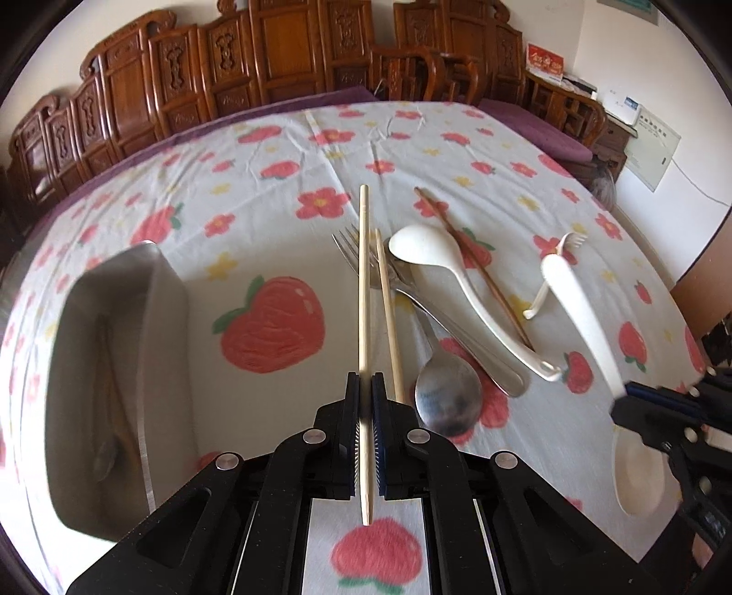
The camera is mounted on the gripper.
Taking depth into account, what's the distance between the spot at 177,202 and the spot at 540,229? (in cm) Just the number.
43.0
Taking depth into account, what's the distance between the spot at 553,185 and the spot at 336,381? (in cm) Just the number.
39.6
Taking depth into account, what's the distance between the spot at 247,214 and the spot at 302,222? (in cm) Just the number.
6.4
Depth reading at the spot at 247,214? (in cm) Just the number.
25.4
